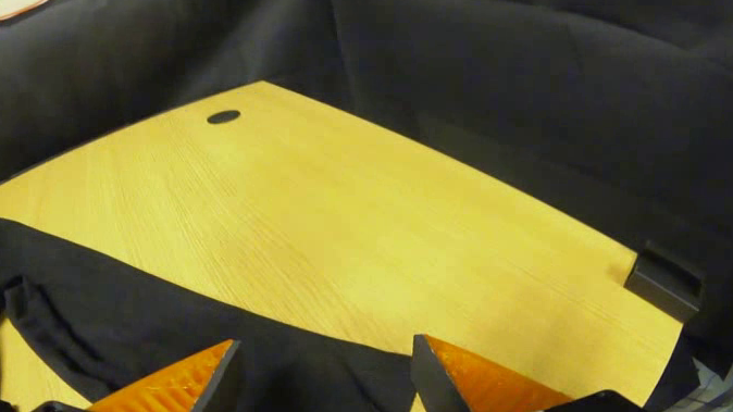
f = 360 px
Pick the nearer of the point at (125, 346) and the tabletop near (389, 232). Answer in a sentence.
The point at (125, 346) is nearer.
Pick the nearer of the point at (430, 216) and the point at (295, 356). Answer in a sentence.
The point at (295, 356) is nearer.
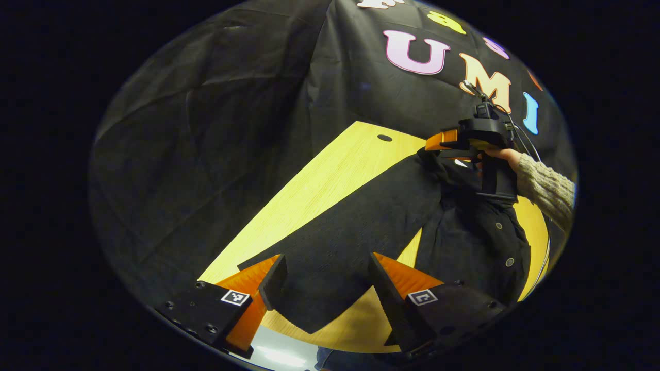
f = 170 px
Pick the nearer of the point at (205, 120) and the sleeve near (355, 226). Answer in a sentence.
The sleeve near (355, 226) is nearer.
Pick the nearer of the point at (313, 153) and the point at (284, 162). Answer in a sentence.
The point at (284, 162) is nearer.
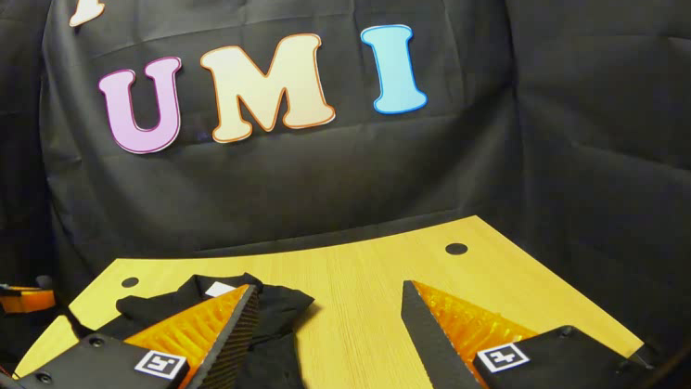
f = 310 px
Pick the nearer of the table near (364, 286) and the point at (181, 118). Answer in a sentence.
The table near (364, 286) is nearer.
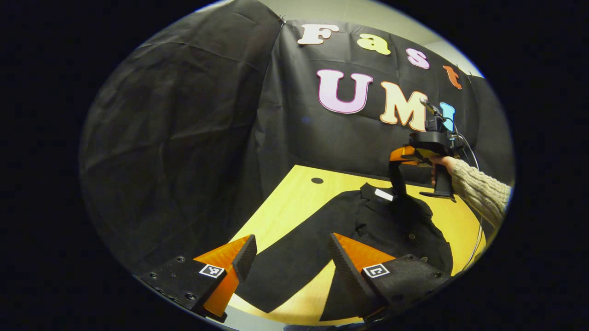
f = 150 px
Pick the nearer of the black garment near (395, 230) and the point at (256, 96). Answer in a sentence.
The black garment near (395, 230) is nearer.
